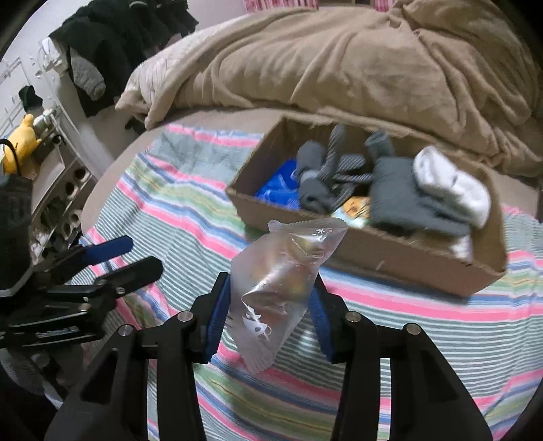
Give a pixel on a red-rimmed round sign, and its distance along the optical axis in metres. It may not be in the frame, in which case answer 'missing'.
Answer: missing
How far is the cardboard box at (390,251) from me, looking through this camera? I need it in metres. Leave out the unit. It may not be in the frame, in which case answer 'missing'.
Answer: 0.128
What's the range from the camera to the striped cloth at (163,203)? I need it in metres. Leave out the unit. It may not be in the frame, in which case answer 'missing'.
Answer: 0.293
